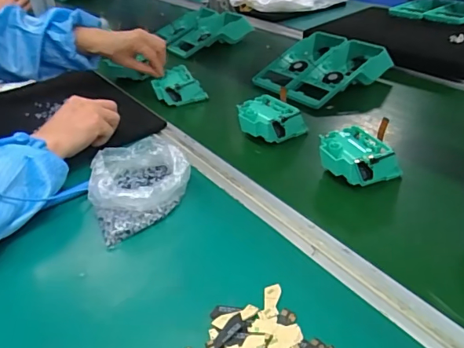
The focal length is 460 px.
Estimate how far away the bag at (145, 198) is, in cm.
51.9
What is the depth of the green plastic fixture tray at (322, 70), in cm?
79.7
